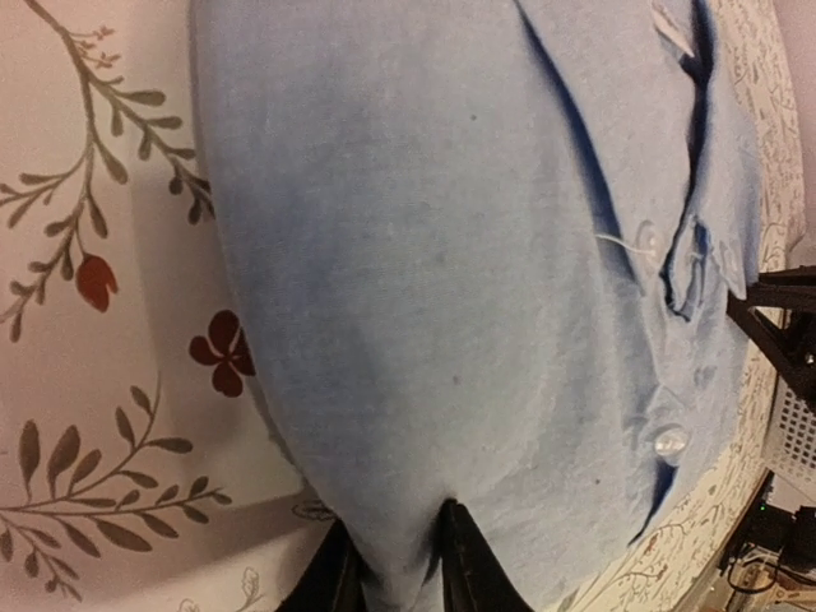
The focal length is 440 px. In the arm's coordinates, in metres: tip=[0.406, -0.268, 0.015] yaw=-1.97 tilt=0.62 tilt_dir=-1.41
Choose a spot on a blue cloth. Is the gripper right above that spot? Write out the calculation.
Blue cloth: at (488, 204)
Going straight down, the gripper lands at: (405, 519)
Gap right in the picture ≈ 0.033 m
Gap up in the picture ≈ 0.075 m
Picture right, in the arm's axes = (cos(yaw), sin(yaw)) = (cos(-1.97), sin(-1.97)) = (-0.389, -0.921)
Picture up, in the arm's axes = (-sin(yaw), cos(yaw)) = (0.921, -0.389)
Move = gap right × picture right + gap up × picture up = 0.033 × (-0.389, -0.921) + 0.075 × (0.921, -0.389) = (0.056, -0.060) m
Target = tip + move = (0.406, -0.268) + (0.056, -0.060) = (0.462, -0.328) m
Distance to move = √(0.056² + (-0.060)²) = 0.082 m
Lined up (within 0.02 m)? 0.082 ≥ 0.02, so no
